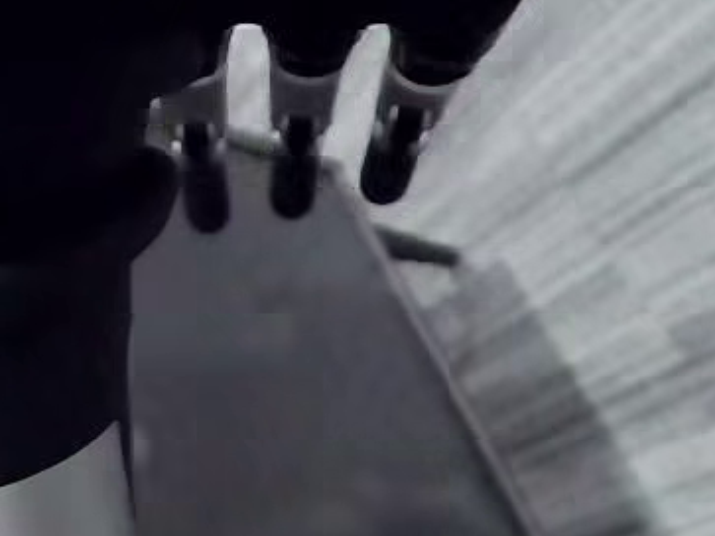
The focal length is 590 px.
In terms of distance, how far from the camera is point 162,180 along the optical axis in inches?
2.59

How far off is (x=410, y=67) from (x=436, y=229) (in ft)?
1.925

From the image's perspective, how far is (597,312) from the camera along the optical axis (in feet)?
1.925

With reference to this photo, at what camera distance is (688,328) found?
0.542 metres

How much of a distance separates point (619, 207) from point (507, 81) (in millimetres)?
179

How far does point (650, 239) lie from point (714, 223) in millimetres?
48

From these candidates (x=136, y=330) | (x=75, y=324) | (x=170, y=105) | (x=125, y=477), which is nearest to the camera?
(x=75, y=324)

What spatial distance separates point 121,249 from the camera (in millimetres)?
62

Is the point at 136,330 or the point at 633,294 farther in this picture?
the point at 633,294

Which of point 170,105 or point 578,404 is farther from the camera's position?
point 578,404

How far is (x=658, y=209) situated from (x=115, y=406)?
1.880 ft

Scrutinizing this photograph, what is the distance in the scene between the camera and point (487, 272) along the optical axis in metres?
0.658

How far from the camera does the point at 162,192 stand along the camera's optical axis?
0.066 metres

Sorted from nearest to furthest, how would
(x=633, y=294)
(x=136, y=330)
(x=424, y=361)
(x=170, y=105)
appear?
(x=170, y=105)
(x=136, y=330)
(x=424, y=361)
(x=633, y=294)

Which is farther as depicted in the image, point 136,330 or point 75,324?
point 136,330

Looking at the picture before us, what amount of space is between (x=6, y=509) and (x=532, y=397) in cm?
61.4

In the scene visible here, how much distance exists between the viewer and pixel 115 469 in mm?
83

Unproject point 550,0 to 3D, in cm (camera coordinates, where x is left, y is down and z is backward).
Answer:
(-19.1, -26.6, -62.8)

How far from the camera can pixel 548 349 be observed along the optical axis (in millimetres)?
615

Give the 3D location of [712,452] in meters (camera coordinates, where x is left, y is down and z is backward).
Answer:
(-0.304, 0.159, -0.529)

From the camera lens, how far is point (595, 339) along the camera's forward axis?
1.924 ft

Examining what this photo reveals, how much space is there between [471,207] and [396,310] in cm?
23.7

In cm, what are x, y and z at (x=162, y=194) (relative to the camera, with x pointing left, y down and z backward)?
(2.2, -0.8, -6.6)
